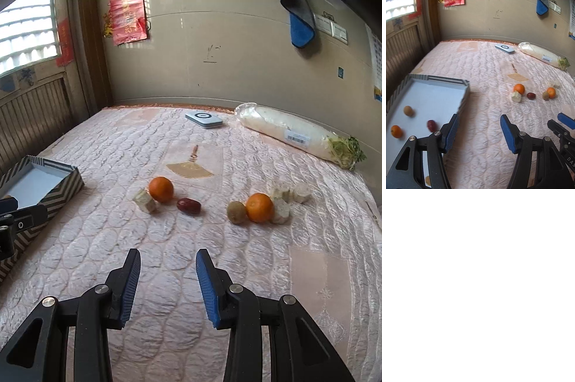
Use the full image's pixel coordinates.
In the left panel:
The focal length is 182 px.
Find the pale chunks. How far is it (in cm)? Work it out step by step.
Pixel: (145, 200)
Endpoints: (137, 192), (153, 212)
Apparent size = sqrt((153 - 137)^2 + (212 - 192)^2) = 26 px
Actual size ≈ 3.1 cm
Distance = focal length * actual size / apparent size = 182 * 3.1 / 26 = 21.7 cm
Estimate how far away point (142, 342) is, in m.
0.122
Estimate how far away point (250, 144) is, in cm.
32.2
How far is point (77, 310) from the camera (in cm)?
6.2
